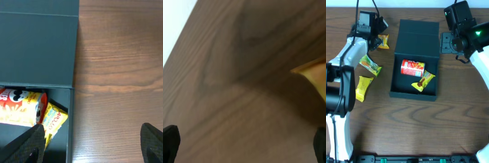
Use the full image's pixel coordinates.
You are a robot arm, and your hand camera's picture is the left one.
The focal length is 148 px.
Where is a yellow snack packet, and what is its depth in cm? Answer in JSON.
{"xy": [53, 122], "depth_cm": 30.5}
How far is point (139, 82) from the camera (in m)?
0.342
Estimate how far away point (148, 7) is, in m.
0.351
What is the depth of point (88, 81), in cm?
33.7
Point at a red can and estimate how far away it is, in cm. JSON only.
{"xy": [10, 106], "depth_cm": 25.8}
